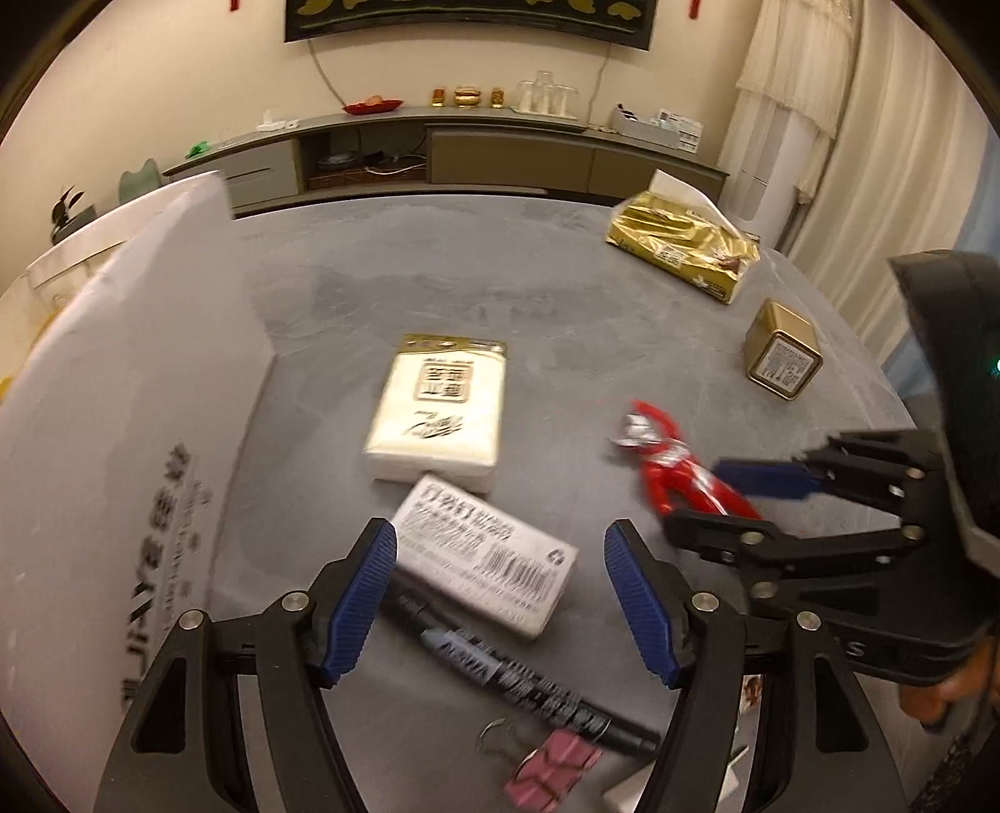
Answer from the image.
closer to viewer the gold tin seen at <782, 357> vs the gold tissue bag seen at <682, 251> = gold tin
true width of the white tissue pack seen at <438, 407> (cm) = 5.3
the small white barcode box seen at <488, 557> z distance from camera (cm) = 13.2
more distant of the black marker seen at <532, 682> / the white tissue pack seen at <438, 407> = white tissue pack
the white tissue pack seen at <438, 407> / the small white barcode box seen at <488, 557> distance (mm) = 65
